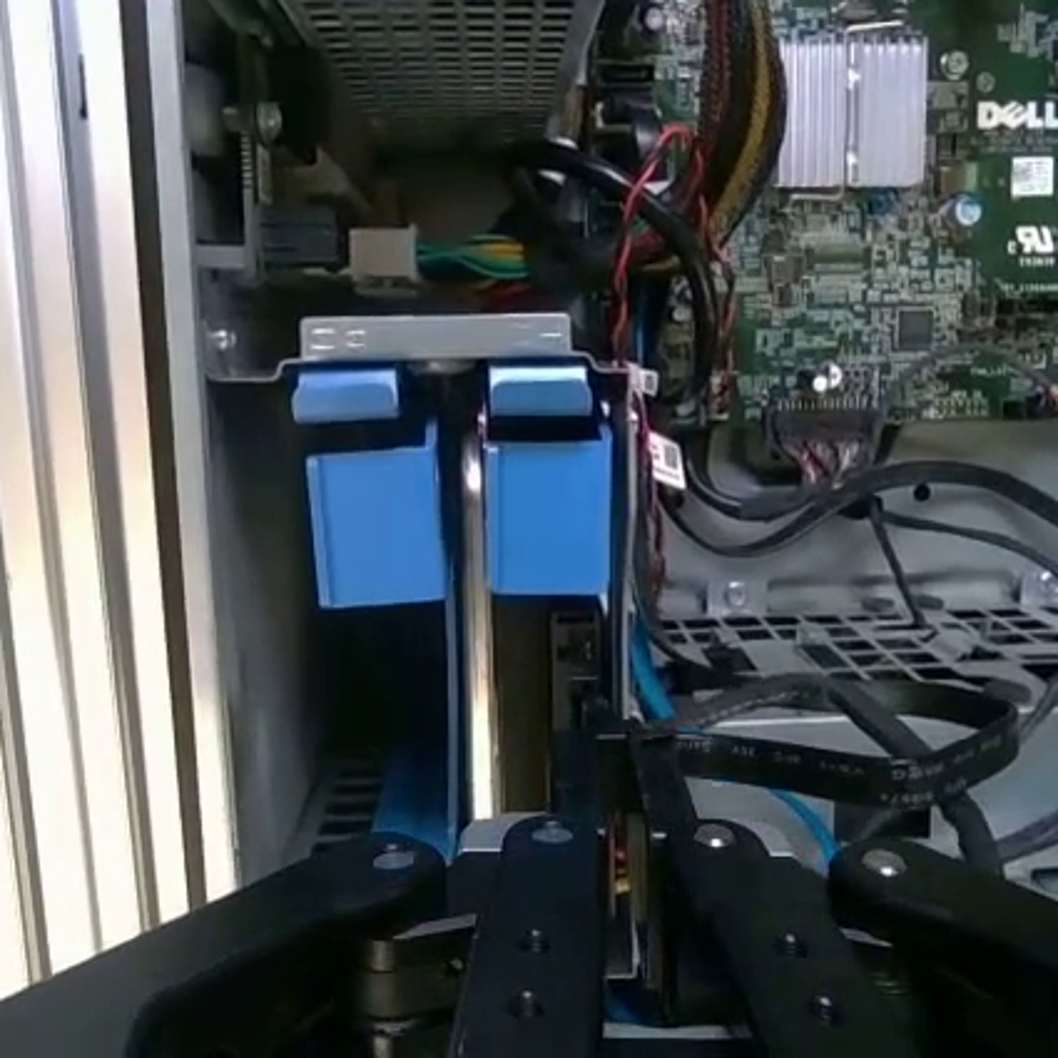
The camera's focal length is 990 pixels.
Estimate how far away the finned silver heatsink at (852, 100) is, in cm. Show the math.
True size ≈ 4.4 cm
Edge pixels: (852, 33), (852, 187)
Size in the image = 187 - 33 = 154 px
Depth = focal length × true size / size in the image = 990 × 4.4 / 154 = 28.3 cm
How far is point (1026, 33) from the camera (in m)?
0.293
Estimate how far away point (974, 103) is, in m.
0.295
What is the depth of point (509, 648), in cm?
17.5
